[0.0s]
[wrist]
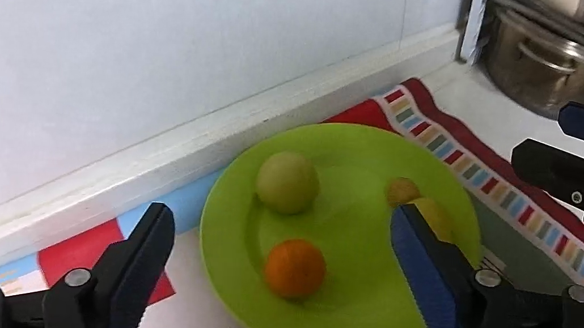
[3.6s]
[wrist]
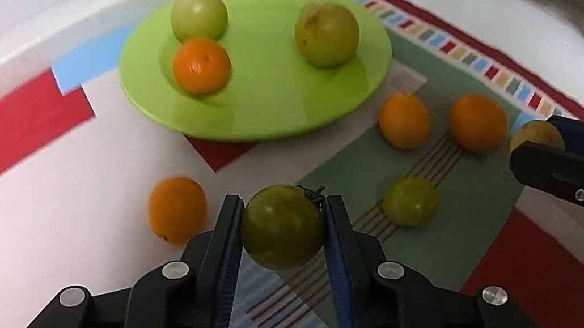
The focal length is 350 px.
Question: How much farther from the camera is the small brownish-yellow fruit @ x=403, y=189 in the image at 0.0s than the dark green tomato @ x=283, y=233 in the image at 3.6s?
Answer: 6.7 inches

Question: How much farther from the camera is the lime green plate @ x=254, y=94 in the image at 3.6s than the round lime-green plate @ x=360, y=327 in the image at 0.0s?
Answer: 2.1 inches

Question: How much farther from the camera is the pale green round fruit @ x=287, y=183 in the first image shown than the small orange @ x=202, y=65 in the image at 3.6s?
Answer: 1.4 inches

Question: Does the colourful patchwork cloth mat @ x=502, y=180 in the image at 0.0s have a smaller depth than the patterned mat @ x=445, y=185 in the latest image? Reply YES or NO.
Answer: NO

